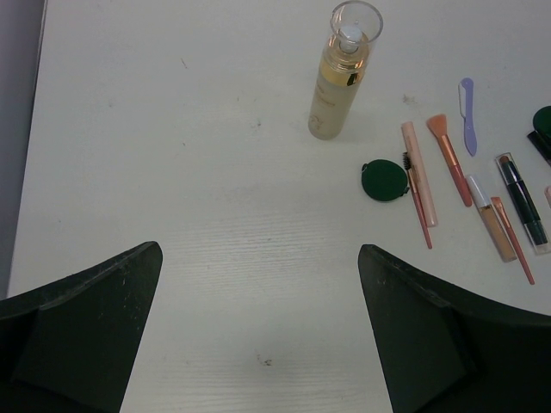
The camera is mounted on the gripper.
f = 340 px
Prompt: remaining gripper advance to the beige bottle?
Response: ~19.9cm.

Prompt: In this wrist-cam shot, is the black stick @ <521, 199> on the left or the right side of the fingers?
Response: Right.

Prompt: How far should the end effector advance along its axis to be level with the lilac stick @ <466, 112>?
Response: ~28.1cm.

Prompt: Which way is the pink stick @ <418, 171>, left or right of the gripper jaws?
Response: Right.

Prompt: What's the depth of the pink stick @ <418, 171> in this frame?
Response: ~39.3cm.

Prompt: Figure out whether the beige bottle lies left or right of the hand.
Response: Right.

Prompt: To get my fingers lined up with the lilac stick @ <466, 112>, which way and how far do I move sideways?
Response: Right 24.7cm.

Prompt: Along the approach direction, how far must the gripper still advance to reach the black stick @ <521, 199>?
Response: ~17.1cm.

